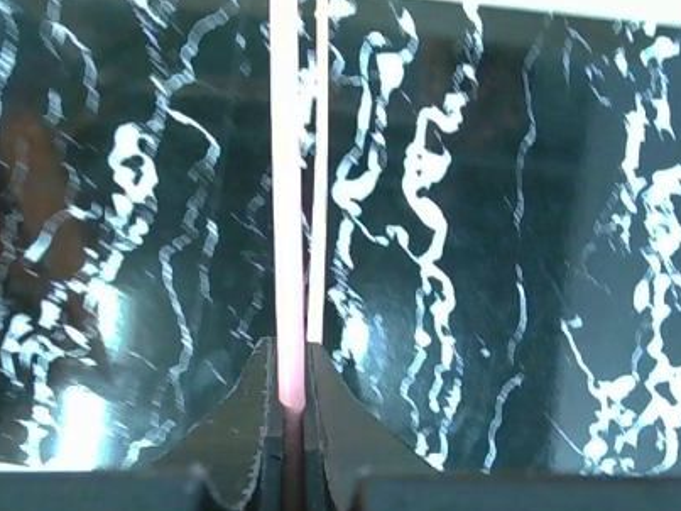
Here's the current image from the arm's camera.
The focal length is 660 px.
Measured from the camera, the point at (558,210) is 38 centimeters away.
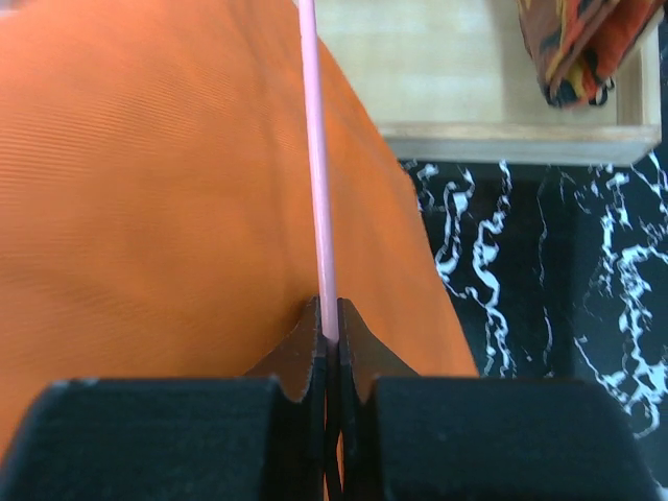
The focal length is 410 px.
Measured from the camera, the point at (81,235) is 9 centimeters away.
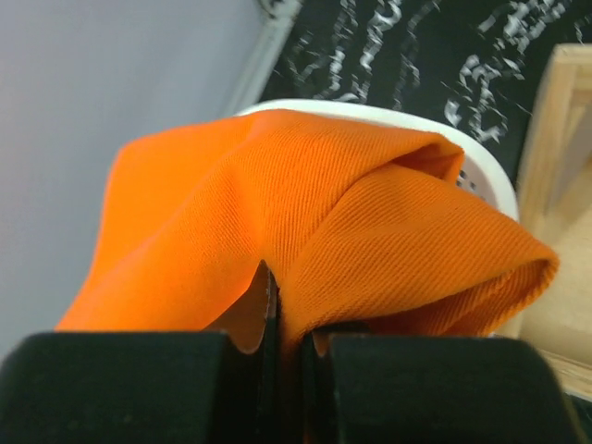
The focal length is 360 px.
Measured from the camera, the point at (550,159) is 24 centimeters away.
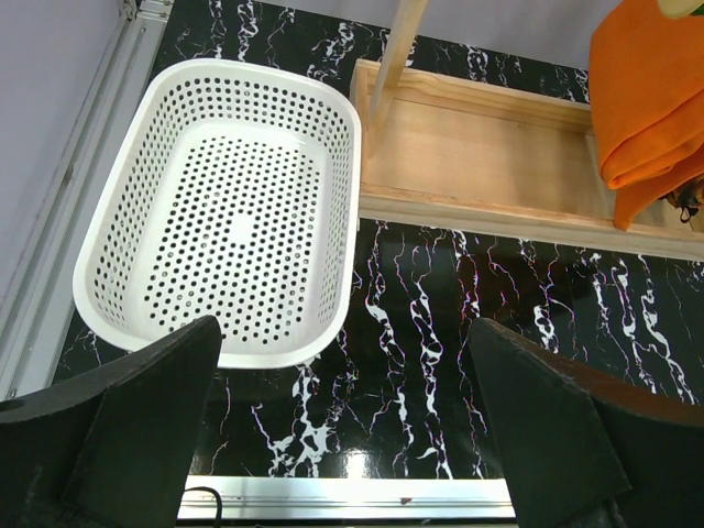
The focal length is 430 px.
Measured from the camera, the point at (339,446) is 43 centimeters away.
